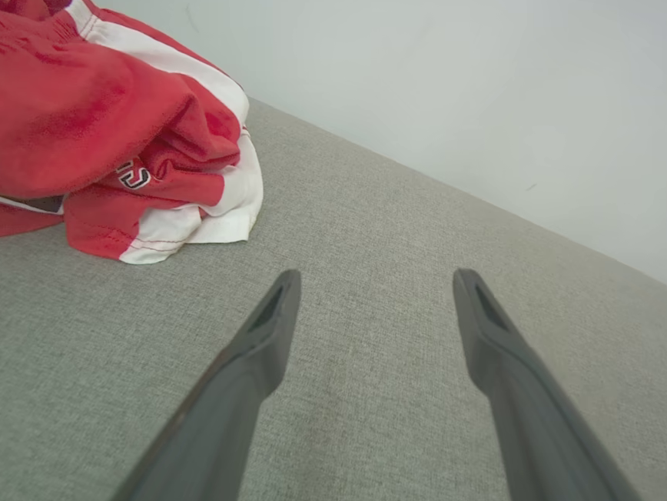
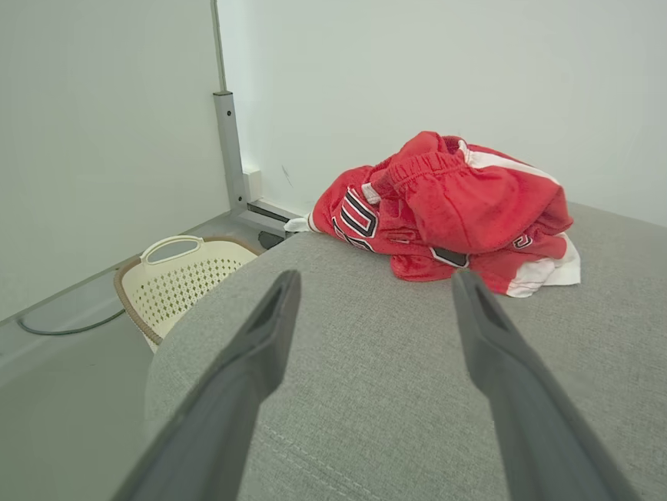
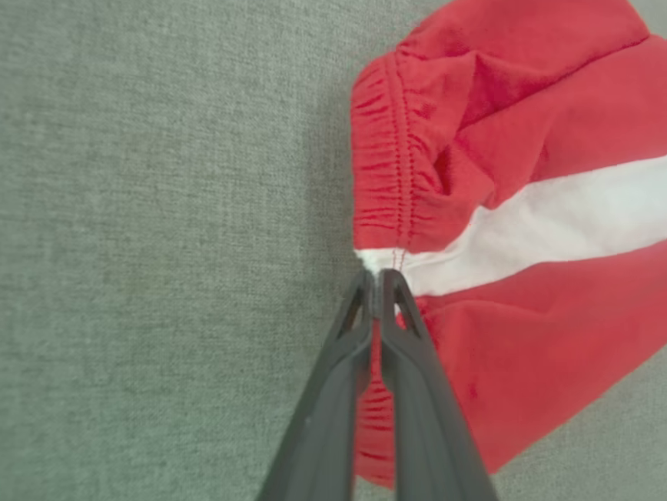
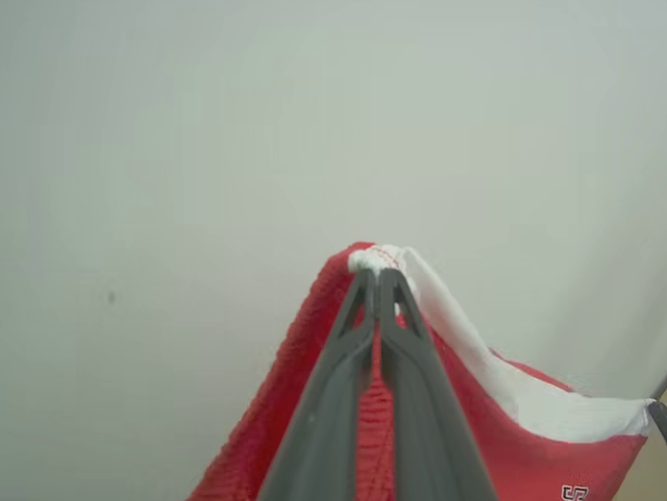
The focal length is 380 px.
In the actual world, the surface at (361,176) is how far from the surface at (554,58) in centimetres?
26.6 cm
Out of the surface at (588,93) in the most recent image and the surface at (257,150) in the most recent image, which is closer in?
The surface at (257,150) in the most recent image
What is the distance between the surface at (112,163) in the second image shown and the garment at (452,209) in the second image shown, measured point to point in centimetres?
75.9 cm
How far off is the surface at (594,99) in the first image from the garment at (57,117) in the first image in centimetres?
62.6 cm
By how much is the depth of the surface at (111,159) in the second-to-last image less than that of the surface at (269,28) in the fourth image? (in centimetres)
20.1 cm
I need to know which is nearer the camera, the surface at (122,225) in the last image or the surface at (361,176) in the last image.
The surface at (122,225) in the last image
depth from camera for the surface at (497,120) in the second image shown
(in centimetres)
67.5 cm
